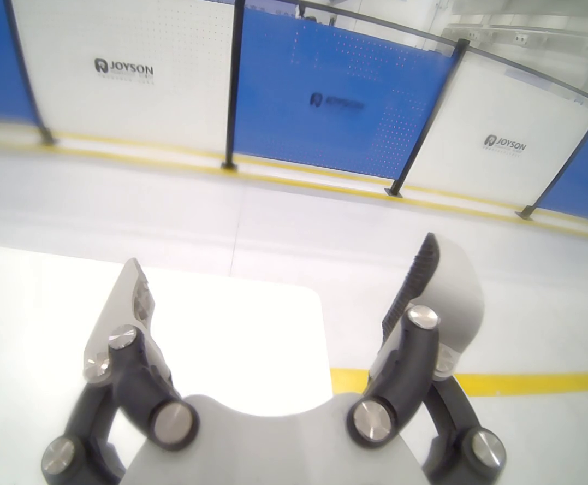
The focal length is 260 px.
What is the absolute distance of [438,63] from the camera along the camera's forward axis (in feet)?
5.54

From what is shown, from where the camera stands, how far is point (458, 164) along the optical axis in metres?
2.16

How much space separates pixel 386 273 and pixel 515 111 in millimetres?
1633

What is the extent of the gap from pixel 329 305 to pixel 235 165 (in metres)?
1.34

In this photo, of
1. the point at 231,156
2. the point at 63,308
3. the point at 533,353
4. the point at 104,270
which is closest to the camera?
the point at 63,308

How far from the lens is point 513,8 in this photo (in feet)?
5.82

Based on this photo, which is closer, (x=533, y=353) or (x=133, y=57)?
(x=533, y=353)

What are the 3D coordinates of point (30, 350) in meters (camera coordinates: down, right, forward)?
(0.143, -0.347, 0.312)

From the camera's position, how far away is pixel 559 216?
248.0 cm

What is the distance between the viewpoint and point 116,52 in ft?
5.09

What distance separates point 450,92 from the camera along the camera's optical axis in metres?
1.80

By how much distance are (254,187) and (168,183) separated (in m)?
0.58

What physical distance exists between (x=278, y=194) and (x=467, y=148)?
5.076 feet

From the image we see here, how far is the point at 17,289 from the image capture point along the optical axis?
0.37 m

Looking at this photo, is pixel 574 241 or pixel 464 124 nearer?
pixel 464 124

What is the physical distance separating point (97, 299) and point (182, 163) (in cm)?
175.6

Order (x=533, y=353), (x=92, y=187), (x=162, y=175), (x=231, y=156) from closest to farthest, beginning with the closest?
(x=533, y=353) < (x=92, y=187) < (x=162, y=175) < (x=231, y=156)

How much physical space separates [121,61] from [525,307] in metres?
2.91

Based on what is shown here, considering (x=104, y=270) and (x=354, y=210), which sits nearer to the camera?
(x=104, y=270)

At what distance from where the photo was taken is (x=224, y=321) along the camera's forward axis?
0.41 metres

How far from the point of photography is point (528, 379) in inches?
44.93

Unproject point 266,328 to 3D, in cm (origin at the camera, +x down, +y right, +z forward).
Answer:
(13.5, -4.4, 41.5)

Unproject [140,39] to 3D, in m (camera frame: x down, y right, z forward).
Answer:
(-1.260, -0.949, 1.517)
